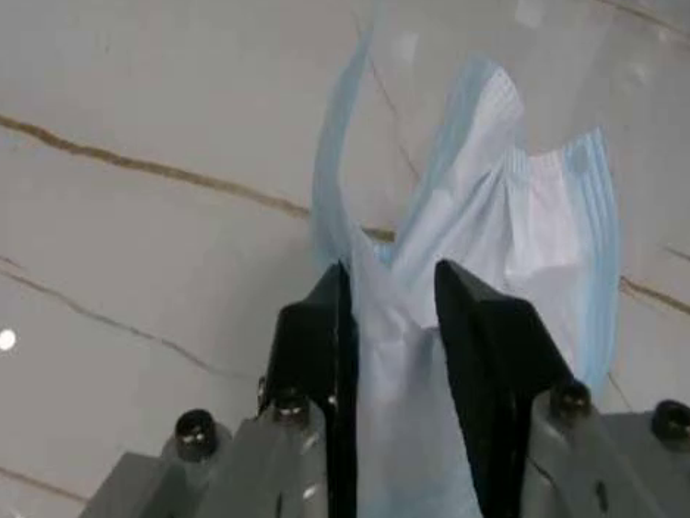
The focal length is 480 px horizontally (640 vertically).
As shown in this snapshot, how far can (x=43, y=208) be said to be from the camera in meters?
0.170

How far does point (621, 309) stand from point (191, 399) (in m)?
0.172

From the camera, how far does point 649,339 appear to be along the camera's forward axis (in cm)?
19.2

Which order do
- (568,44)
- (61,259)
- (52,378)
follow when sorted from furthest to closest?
(568,44)
(61,259)
(52,378)

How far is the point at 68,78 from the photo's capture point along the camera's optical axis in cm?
21.0

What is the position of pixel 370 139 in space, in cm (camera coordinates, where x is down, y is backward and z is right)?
(-4.2, -22.7, 1.2)

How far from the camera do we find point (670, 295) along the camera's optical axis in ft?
0.688

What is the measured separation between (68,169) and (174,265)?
0.179ft

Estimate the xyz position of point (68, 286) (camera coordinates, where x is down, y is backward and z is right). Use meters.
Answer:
(0.007, -0.155, -0.090)

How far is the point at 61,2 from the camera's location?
0.787 feet

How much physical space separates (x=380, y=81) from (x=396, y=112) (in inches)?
0.80

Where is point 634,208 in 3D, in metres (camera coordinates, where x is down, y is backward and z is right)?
(-0.019, -0.240, 0.146)

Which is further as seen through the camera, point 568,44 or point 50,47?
point 568,44

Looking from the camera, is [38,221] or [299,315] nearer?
[299,315]

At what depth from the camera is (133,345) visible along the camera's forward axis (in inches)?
5.82

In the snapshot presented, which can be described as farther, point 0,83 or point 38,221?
point 0,83

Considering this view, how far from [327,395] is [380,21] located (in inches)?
9.23

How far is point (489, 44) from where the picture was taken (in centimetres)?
30.4

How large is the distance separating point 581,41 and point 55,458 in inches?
14.02

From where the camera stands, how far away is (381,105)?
0.244 meters

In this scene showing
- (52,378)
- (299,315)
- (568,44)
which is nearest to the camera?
(299,315)

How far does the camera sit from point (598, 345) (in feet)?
0.589

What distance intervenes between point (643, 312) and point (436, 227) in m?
0.107
